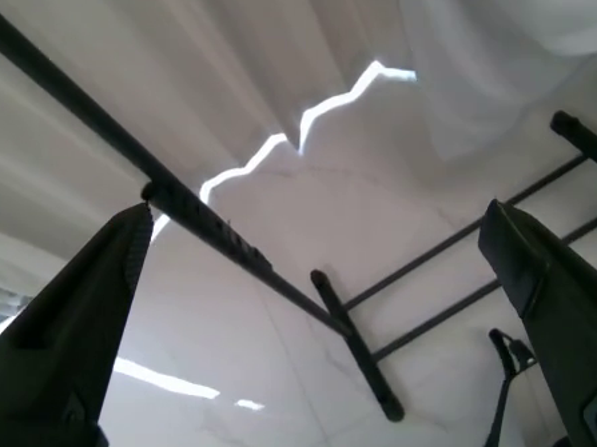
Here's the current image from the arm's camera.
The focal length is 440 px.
Distance from camera to the point at [106, 164]: does it exceed 0.69 metres? Yes
depth of the point at [290, 110]
(in m) Just the number. 1.357
Not the pixel distance, the real one: how far is the point at [290, 110] from the point at [199, 331], in m? Just the number. 0.725
Depth reading at the point at [343, 303], in m? Just the number. 1.121
distance from camera to the point at [80, 175], in m? Just the number. 1.198
